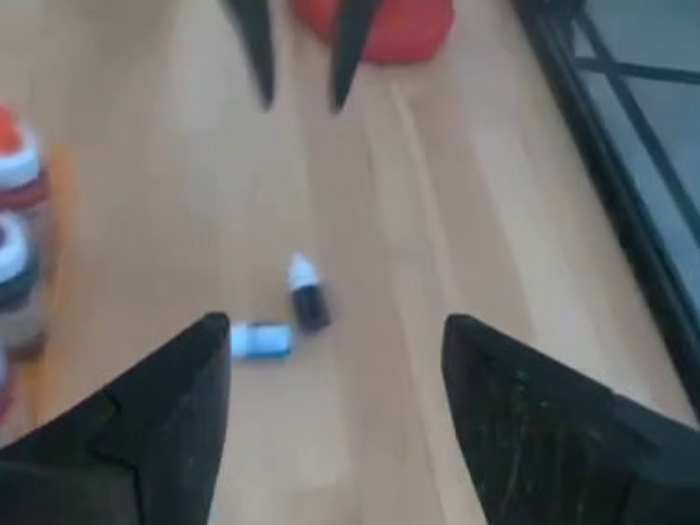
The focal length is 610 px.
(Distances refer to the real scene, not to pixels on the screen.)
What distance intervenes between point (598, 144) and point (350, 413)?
32.1 centimetres

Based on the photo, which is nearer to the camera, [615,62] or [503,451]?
[503,451]

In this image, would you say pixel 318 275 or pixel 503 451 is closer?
pixel 503 451

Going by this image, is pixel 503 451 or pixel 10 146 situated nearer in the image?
pixel 503 451

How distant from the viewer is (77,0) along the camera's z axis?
1.431 ft

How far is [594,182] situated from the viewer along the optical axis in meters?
0.514

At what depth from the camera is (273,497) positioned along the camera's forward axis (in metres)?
0.307

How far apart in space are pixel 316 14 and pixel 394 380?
0.303 meters

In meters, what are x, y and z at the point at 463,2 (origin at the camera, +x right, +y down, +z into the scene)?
(0.107, -0.249, 0.595)

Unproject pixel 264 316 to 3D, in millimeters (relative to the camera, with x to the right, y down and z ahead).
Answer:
(-51, 32, 356)

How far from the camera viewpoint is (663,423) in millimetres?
75

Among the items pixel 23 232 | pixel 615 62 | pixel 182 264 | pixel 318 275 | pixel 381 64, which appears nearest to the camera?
pixel 23 232

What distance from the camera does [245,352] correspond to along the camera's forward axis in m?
0.328

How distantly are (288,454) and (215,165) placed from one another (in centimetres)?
19.4

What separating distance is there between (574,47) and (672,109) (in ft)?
6.504

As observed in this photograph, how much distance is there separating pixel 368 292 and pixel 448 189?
0.117m

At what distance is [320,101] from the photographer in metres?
0.464

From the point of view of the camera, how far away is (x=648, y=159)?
2100 mm

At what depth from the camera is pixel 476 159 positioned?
0.486 metres

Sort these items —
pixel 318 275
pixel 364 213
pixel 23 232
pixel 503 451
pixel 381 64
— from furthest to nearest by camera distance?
pixel 381 64 > pixel 364 213 > pixel 318 275 > pixel 23 232 > pixel 503 451

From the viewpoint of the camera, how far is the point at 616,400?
0.263 feet

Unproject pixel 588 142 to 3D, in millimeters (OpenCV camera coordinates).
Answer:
(194, -99, 524)

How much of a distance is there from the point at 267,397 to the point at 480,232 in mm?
203
